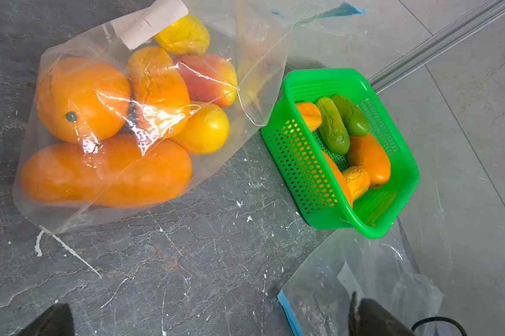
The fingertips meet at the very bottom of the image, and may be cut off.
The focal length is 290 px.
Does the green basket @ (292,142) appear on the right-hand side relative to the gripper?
Yes.
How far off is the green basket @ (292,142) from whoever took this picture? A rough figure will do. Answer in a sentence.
From where the picture was taken, the green basket @ (292,142) is about 45 cm away.
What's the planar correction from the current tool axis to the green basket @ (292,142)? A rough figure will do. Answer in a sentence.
The in-plane displacement from the gripper axis to the green basket @ (292,142) amounts to 12 cm right and 10 cm down.
